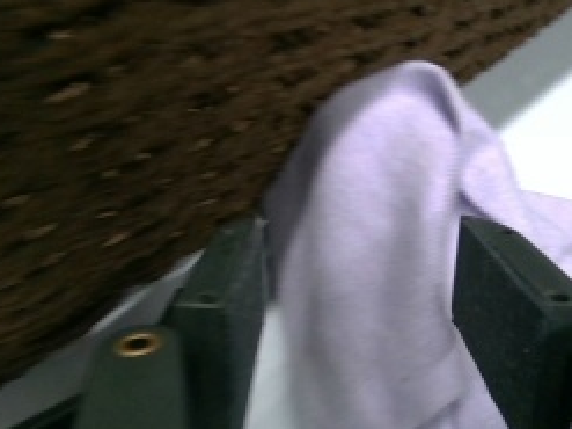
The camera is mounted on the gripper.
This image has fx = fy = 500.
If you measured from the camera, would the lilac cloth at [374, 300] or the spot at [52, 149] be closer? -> The spot at [52, 149].
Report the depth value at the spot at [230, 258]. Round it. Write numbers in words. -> Nine centimetres.
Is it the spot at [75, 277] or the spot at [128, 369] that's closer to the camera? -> The spot at [128, 369].
